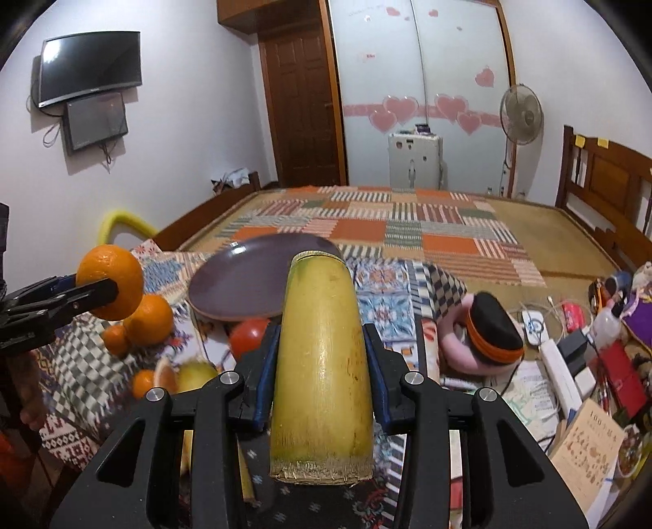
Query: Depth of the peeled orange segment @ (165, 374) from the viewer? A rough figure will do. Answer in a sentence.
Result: The camera is 154 millimetres from the peeled orange segment @ (165, 374).
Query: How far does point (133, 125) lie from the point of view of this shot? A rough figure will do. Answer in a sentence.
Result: I'd say 1038 millimetres.
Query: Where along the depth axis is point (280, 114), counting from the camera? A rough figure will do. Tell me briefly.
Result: 2431 millimetres or so.
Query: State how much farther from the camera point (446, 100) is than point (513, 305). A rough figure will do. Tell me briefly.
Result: 999 millimetres farther.
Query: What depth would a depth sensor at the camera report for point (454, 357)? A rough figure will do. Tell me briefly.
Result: 346 millimetres, roughly.
